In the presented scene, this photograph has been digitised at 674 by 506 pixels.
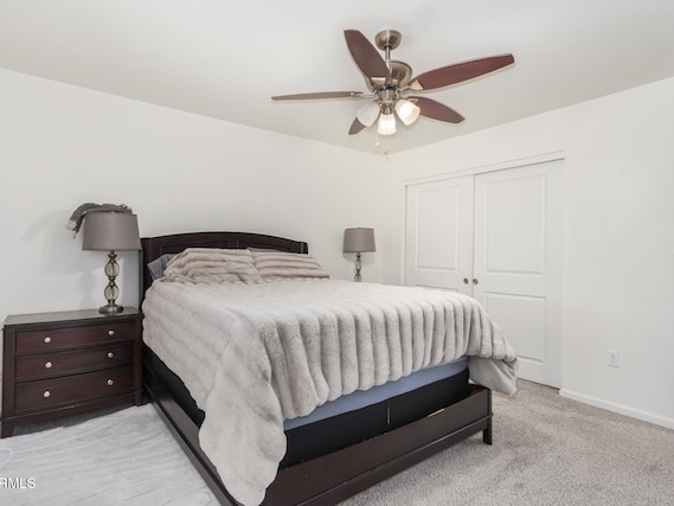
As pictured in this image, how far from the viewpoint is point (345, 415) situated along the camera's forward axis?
5.87ft

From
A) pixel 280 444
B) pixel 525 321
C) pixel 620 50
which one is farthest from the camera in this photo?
pixel 525 321

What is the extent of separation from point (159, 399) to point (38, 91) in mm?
2375

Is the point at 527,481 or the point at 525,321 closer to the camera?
the point at 527,481

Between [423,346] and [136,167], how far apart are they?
8.86ft

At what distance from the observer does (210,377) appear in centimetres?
166

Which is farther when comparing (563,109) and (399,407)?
(563,109)

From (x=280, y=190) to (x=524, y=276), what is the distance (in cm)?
255

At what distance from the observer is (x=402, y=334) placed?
6.36 ft

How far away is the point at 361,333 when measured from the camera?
5.84 feet

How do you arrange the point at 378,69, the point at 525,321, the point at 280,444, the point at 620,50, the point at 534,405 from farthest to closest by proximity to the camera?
the point at 525,321
the point at 534,405
the point at 620,50
the point at 378,69
the point at 280,444

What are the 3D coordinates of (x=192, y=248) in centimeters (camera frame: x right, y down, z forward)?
(-123, -4, 328)

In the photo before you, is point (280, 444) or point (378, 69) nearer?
point (280, 444)

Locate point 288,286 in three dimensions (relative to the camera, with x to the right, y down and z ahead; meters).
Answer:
(-0.37, 0.25, 2.90)

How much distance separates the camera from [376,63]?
188cm

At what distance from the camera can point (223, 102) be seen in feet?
10.7

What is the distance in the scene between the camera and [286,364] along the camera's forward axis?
1.54 meters

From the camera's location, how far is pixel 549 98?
315 cm

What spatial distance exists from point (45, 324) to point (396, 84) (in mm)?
2577

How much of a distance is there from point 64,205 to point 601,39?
12.3ft

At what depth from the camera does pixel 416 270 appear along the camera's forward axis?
4669mm

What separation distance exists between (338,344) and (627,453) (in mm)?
1981

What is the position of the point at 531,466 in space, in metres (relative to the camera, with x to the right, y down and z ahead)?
(1.07, 1.17, 2.15)
